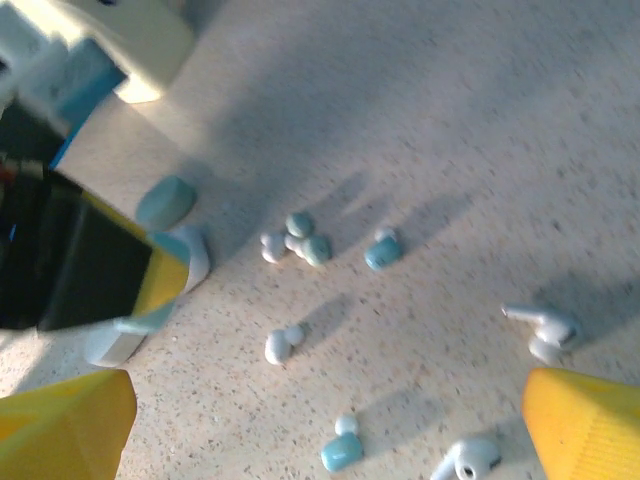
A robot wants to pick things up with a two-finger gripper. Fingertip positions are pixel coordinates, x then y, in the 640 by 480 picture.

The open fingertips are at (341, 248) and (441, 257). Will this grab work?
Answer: Yes

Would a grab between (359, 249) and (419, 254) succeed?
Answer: Yes

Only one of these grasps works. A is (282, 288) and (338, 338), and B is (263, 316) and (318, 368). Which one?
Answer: B

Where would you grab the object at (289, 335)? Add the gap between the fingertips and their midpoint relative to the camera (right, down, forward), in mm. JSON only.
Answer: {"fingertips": [[269, 327], [303, 362]], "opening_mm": 38, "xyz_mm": [-22, 64, 248]}

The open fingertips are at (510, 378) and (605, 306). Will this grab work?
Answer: Yes

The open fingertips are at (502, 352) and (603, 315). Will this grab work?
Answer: Yes

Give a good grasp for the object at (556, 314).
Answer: [[503, 361], [597, 305]]

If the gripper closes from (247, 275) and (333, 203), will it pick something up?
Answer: Yes

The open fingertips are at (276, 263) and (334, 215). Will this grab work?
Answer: No

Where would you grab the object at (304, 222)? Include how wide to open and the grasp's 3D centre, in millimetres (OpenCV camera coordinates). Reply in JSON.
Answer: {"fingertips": [[254, 243], [348, 247]], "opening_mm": 85, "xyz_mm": [-17, 1, 278]}

